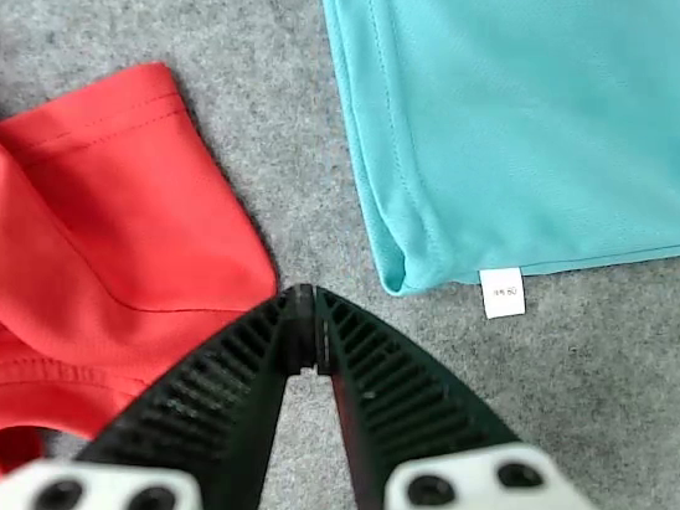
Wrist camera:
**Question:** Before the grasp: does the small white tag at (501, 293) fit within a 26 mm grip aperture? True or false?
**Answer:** true

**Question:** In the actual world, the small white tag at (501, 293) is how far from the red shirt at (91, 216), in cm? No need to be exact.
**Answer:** roughly 15 cm

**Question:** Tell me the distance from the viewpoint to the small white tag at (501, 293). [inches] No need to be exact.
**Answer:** roughly 8 in

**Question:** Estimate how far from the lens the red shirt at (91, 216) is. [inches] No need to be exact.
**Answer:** roughly 8 in

